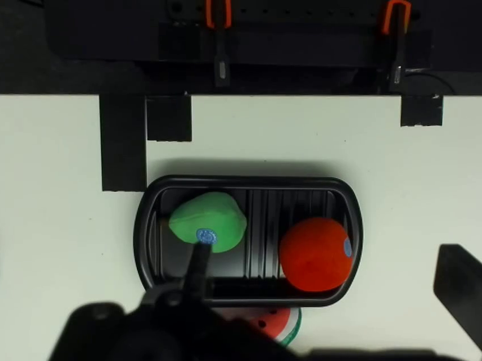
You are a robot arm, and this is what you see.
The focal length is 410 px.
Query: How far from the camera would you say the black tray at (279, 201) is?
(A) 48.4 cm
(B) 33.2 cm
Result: (A) 48.4 cm
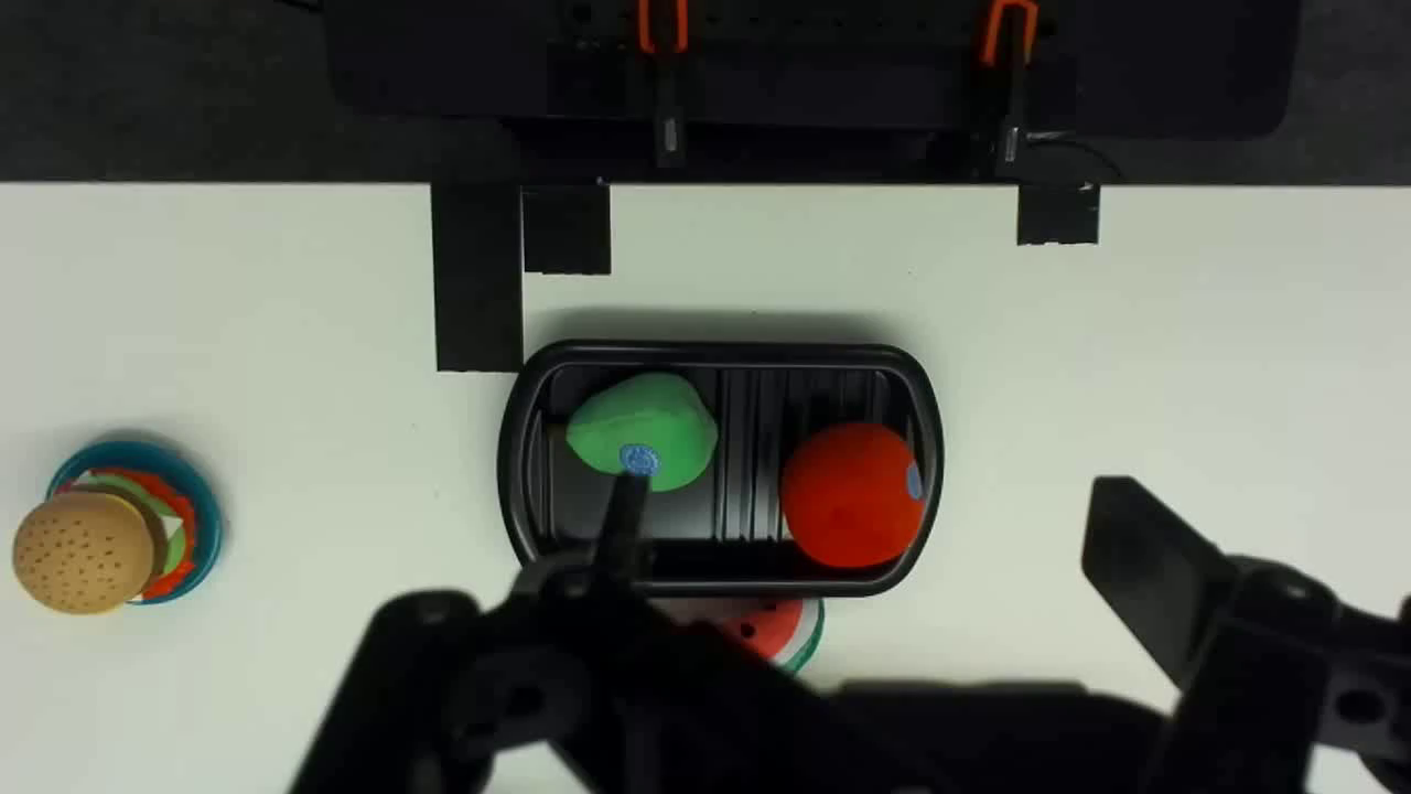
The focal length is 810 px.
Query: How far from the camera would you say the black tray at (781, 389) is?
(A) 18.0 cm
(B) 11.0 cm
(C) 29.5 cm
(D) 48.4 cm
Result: (D) 48.4 cm
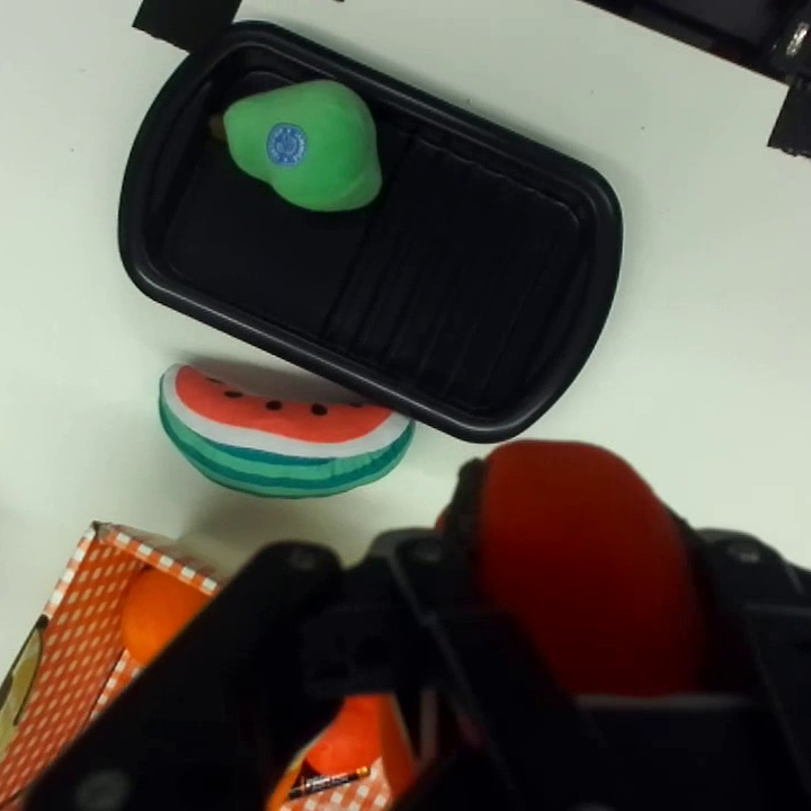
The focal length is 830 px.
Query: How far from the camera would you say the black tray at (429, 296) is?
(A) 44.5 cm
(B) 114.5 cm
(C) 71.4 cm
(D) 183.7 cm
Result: (A) 44.5 cm
